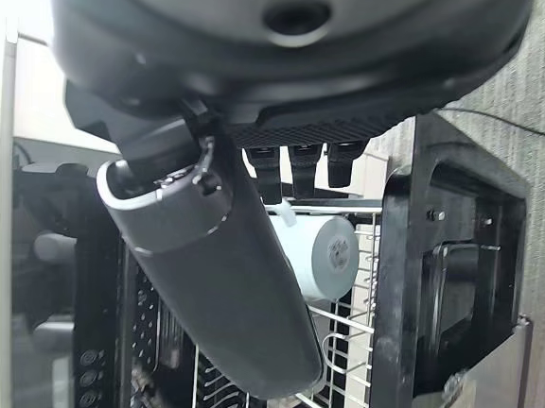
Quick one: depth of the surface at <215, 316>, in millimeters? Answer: 76 mm.
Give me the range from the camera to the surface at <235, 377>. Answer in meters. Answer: 0.090 m.
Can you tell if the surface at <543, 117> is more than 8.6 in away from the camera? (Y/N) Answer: Y.
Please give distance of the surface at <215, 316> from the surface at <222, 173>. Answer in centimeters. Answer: 4.0 cm.
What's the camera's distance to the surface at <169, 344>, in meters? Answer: 0.378 m.
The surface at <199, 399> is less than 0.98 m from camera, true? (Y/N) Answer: Y.
